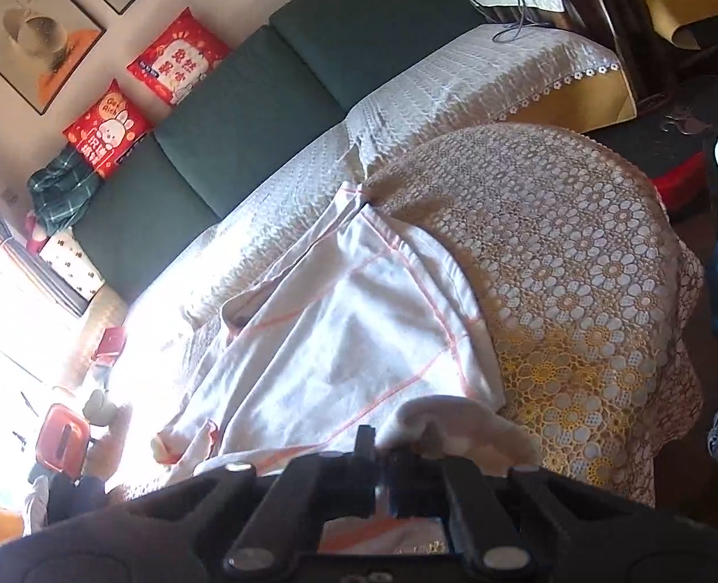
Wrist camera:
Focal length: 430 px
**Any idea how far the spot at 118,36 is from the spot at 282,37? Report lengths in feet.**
2.4 ft

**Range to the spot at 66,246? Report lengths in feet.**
5.4 ft

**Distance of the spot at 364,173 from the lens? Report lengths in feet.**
3.3 ft

